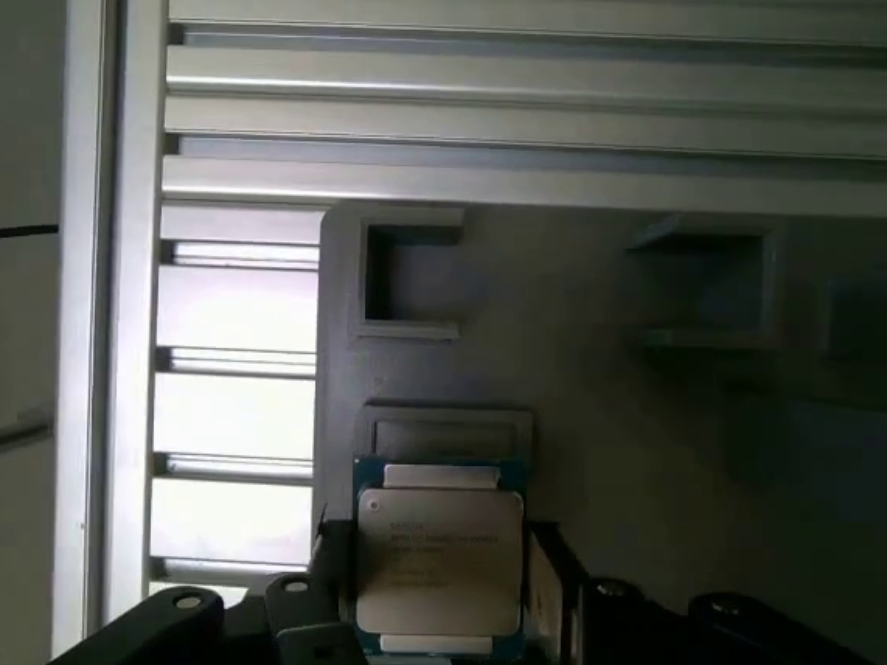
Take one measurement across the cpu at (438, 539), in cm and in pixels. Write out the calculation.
True size ≈ 4.9 cm
Edge pixels: (437, 655), (440, 467)
Apparent size = √((440 - 437)² + (655 - 467)²) = 188 px
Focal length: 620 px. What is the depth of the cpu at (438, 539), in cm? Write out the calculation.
Distance from the camera = focal length × true size / apparent size = 620 × 4.9 / 188 = 16.2 cm
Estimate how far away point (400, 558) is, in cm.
15.7
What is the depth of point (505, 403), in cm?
21.8
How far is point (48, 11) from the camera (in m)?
1.07
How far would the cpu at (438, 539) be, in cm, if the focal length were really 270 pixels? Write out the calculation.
Distance from the camera = focal length × true size / apparent size = 270 × 4.9 / 188 = 7.0 cm
